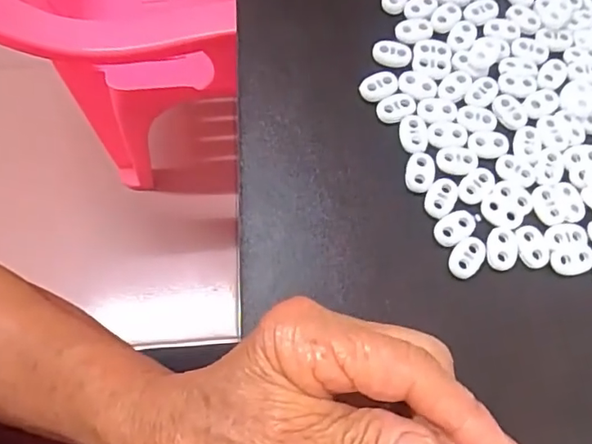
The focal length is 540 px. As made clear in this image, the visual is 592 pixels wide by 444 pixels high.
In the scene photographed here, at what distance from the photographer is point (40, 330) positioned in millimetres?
260

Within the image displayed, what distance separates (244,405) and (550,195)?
19.4cm

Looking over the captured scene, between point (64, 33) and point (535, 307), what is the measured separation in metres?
0.593

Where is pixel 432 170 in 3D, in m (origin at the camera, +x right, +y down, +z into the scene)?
(0.073, -0.027, 0.281)

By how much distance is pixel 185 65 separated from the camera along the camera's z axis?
0.764 meters

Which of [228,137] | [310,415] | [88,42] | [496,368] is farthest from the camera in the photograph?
[228,137]

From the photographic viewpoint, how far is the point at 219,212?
1.107 metres

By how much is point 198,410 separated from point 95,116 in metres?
0.856

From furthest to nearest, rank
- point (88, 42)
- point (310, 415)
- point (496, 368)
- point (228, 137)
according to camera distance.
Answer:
1. point (228, 137)
2. point (88, 42)
3. point (496, 368)
4. point (310, 415)

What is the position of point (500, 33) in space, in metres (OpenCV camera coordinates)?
(0.121, -0.112, 0.308)

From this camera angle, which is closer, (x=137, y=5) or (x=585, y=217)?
(x=585, y=217)

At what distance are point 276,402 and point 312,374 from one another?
0.014 meters

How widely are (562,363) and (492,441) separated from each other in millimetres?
109

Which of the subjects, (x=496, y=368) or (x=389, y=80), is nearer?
(x=496, y=368)

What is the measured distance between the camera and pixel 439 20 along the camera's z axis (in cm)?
31.2

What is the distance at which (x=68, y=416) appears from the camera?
0.227 meters

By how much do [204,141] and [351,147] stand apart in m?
0.909

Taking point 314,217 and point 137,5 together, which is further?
point 137,5

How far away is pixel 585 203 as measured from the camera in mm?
272

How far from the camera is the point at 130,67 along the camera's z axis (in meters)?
0.789

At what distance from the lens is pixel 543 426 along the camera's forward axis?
0.797 feet

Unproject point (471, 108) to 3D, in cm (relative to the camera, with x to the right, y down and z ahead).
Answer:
(9.8, -6.4, 29.2)

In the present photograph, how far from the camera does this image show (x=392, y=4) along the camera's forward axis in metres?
0.320
